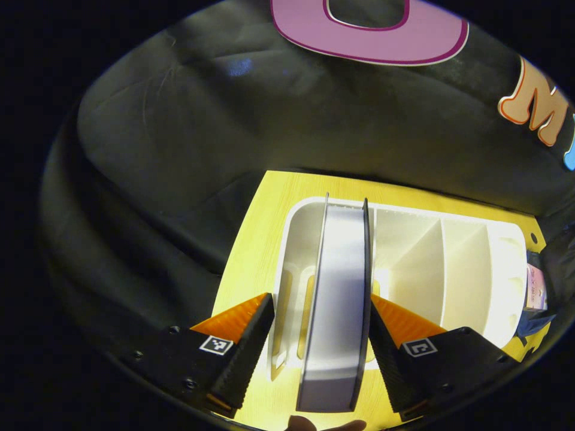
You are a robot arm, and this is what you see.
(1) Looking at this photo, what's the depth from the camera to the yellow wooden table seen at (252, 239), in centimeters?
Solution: 32.0 cm
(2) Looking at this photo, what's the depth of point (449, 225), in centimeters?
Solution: 15.8 cm
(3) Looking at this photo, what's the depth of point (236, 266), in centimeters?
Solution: 29.2 cm
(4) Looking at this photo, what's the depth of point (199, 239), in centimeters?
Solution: 45.0 cm
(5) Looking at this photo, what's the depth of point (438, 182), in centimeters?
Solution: 32.1 cm
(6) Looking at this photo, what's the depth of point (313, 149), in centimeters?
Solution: 33.0 cm
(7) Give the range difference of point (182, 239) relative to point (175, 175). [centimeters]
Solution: 9.2 cm
